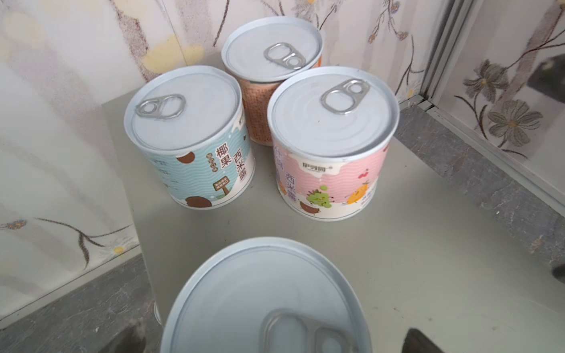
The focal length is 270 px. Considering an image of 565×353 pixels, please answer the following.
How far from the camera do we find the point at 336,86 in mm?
171

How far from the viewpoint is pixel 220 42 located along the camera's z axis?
0.424 metres

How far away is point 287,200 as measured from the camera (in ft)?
0.630

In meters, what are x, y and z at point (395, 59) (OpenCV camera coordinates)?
(0.271, -0.263, 0.668)

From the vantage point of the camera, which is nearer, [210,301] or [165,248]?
[210,301]

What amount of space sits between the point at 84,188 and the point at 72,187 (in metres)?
0.016

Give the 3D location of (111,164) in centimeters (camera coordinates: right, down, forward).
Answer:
(-29.5, -1.9, 45.1)

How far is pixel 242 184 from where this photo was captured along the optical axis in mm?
201

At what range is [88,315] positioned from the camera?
495 mm

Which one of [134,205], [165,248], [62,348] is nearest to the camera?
[165,248]

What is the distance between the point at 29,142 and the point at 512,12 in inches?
34.48

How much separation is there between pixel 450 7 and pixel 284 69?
660 millimetres

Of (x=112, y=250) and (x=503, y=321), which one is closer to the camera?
(x=503, y=321)

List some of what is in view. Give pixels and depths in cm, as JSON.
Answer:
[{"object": "orange tin", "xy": [265, 72], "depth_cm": 18.5}, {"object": "light-blue tin", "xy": [195, 147], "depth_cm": 15.1}, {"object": "yellow tin", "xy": [265, 334], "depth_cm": 9.8}, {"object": "pink tin", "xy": [332, 147], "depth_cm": 14.4}, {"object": "grey worktop", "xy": [440, 239], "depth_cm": 17.4}]

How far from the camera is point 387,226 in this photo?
0.182 metres

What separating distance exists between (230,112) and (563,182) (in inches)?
30.67

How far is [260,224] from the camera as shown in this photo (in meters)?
0.190

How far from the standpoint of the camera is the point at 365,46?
59.1 centimetres
